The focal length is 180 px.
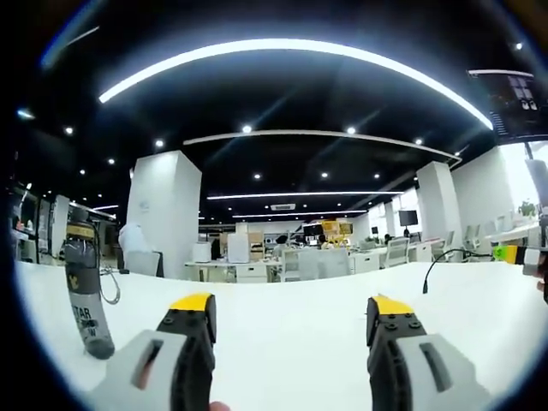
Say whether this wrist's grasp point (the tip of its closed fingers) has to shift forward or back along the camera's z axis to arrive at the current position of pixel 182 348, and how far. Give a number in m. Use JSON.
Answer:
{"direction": "back", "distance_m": 0.066}

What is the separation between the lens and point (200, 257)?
2.350 meters

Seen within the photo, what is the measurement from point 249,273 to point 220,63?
107.99 inches

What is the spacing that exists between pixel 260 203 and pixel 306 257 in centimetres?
403.4

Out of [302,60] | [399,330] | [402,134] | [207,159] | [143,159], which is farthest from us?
[207,159]

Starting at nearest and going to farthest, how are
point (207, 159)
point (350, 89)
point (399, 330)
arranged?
1. point (399, 330)
2. point (350, 89)
3. point (207, 159)

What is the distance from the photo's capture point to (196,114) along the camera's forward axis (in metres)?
2.350

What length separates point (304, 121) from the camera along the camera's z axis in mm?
2794

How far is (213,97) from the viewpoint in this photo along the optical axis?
2.086 meters

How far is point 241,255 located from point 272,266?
47.4 cm

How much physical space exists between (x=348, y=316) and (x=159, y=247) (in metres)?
2.735

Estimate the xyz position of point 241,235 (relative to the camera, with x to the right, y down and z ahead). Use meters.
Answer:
(-0.642, 0.332, 2.409)

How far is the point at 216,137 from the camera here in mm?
2637

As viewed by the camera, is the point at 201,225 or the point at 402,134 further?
the point at 201,225

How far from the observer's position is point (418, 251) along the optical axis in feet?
7.806

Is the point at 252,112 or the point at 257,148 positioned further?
the point at 257,148

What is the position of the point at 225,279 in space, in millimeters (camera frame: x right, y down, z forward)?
(-1217, 1343, 3210)

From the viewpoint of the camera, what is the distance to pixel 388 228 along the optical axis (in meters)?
5.544

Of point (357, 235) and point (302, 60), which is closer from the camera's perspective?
point (302, 60)

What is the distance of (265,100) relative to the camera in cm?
230.5

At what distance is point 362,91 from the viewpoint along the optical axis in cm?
205.4

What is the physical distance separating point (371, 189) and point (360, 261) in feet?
13.400

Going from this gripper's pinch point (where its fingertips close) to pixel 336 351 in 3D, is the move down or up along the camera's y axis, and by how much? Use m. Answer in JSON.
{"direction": "down", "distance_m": 0.217}

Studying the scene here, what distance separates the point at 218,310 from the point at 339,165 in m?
4.329

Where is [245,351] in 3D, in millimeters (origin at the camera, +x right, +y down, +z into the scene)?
(-85, 281, 273)

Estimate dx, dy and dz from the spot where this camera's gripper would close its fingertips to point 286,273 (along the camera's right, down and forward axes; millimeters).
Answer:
(-17, 762, 2123)

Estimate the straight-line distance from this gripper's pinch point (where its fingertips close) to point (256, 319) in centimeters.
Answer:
42.8
